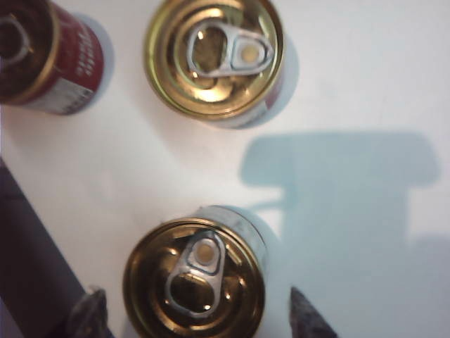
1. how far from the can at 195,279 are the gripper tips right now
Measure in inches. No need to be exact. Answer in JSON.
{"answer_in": 1}
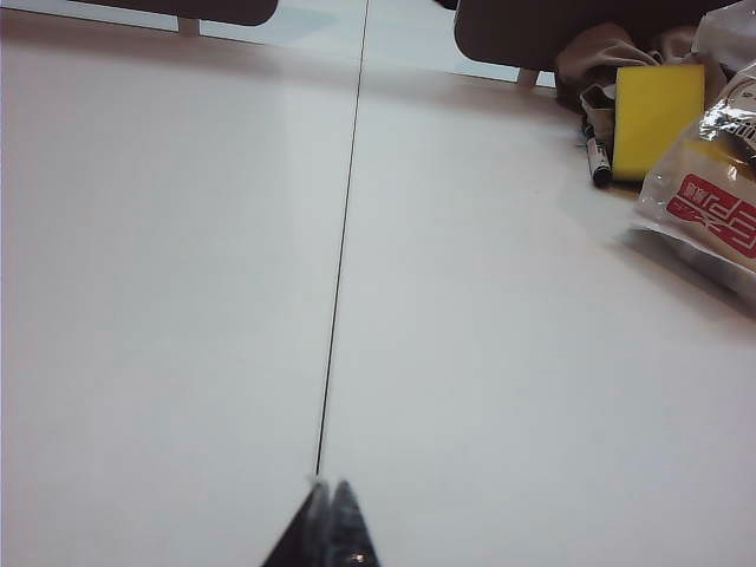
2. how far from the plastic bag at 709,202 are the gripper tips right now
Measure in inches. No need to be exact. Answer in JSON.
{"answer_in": 14}
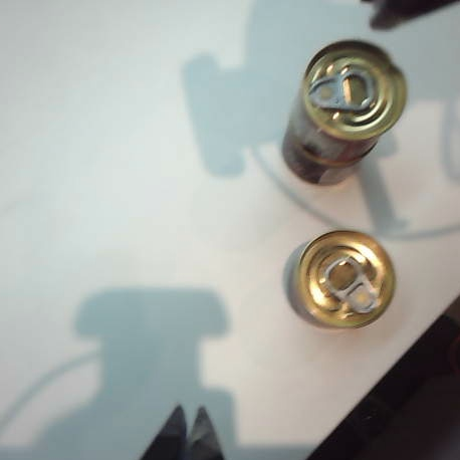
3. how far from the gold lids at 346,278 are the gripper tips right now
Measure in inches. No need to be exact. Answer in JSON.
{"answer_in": 7}
